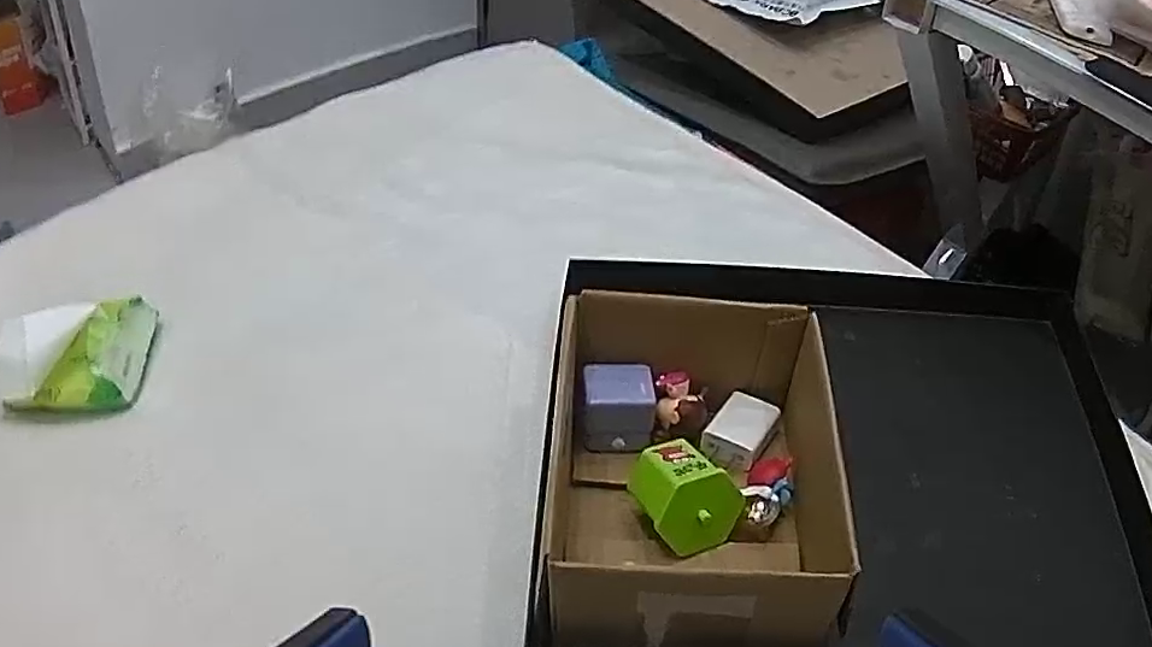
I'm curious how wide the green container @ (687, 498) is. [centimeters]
That'd be about 5.0 centimeters.
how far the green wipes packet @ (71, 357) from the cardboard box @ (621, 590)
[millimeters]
roughly 448 millimeters
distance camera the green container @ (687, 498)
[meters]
The camera is 0.495 meters from the green container @ (687, 498).
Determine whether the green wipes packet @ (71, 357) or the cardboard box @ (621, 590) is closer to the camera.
the cardboard box
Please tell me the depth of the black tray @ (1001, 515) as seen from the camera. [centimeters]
56.3 centimeters.
